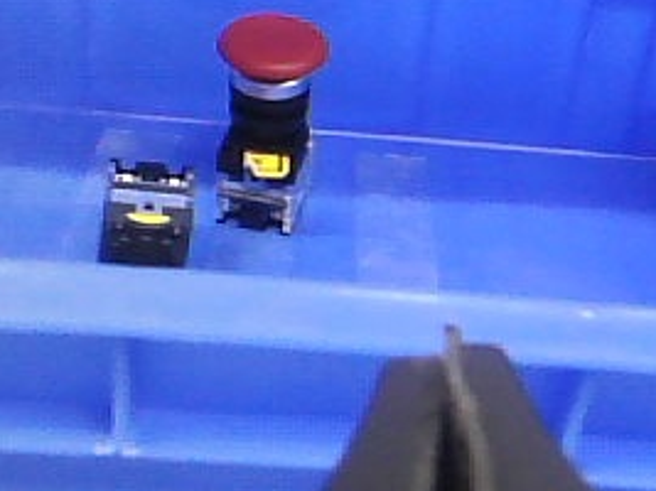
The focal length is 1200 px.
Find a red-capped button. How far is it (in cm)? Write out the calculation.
Location: (273, 47)
Opposite edges: (219, 47), (328, 47)
Size in pixels = 328 − 219 = 109 px
Physical size ≈ 3.6 cm
Depth = focal length × physical size ÷ size in pixels = 1200 × 3.6 ÷ 109 = 39.6 cm
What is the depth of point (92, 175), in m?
0.452
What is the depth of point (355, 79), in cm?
48.2
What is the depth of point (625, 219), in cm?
46.5
